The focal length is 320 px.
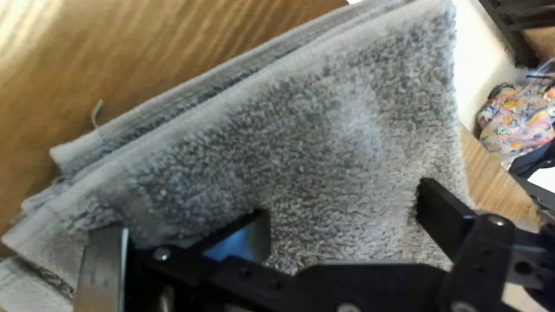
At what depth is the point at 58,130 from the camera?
105mm

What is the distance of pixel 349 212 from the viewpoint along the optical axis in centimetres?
14.0

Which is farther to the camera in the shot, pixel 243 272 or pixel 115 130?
pixel 115 130

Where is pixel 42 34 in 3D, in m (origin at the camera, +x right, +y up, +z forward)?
(-0.072, 0.038, 0.098)

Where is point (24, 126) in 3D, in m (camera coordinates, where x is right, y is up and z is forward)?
(-0.081, 0.010, 0.102)

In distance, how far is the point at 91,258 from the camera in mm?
94

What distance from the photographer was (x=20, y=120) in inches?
3.97

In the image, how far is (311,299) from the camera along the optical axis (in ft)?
0.244

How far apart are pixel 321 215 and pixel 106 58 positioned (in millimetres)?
101

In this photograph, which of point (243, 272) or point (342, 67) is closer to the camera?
point (243, 272)

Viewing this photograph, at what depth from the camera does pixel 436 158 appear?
0.475ft

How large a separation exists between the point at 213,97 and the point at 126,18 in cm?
3.8

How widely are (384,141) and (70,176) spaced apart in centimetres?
11.7

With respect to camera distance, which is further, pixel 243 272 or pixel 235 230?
pixel 235 230

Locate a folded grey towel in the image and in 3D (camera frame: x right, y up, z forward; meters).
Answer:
(299,125), at (0.008, 0.012, 0.119)

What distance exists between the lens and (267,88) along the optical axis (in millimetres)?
111

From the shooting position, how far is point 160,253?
0.096m

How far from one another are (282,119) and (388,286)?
2.50 inches
